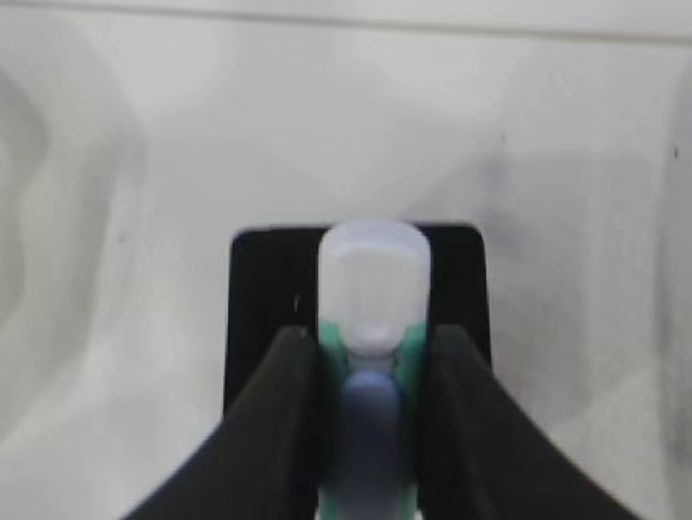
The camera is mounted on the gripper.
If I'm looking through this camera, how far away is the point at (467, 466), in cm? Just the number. 8
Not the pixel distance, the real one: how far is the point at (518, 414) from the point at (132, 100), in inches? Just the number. 12
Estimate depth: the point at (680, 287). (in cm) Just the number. 31
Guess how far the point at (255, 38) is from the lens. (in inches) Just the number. 14
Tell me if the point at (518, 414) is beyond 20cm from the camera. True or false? false
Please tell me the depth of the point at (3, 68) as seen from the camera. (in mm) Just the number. 372
